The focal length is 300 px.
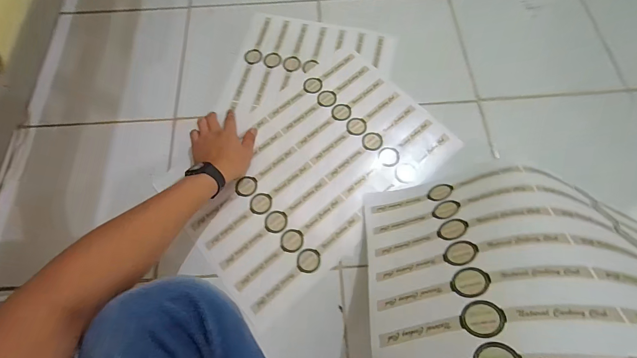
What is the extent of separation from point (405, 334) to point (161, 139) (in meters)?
0.524

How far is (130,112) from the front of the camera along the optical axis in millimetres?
589

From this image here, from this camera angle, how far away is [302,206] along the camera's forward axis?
516 millimetres

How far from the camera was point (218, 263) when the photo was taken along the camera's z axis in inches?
19.14

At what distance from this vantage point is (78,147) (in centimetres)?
55.5

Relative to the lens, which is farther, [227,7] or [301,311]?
[227,7]

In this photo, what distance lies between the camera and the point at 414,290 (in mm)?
359

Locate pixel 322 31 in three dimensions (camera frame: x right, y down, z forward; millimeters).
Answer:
(9, -326, 654)

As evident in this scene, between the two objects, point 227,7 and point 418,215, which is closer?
point 418,215

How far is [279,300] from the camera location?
46.6 cm

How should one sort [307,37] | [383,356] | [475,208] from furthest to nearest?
[307,37], [475,208], [383,356]

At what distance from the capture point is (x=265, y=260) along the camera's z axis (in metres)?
0.488

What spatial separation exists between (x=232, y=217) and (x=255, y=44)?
386 mm

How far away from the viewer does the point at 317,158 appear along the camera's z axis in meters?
0.550

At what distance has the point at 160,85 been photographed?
0.607 m

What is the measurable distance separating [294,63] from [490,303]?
543 mm

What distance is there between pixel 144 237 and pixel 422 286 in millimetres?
324

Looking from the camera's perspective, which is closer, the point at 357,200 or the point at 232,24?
the point at 357,200

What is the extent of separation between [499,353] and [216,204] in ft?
1.423

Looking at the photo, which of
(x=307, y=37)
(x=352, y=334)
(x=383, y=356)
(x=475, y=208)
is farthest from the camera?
(x=307, y=37)

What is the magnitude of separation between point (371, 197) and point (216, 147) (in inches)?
10.91

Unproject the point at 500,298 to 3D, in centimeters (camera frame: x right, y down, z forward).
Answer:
(18.4, 12.1, 29.9)

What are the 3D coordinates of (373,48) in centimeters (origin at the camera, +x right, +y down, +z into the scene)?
(11.7, -27.6, 62.8)
